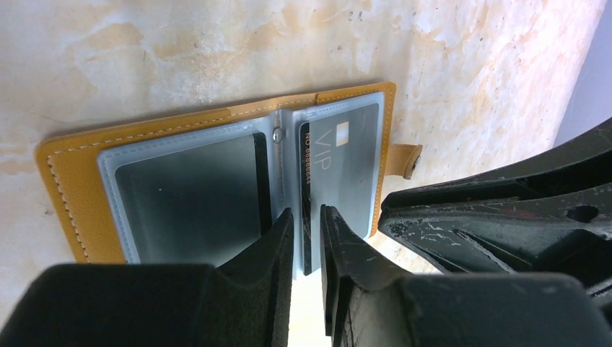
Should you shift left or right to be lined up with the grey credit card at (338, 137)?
right
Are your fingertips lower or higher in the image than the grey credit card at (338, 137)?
lower
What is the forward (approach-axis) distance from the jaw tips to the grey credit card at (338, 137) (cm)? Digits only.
2.7
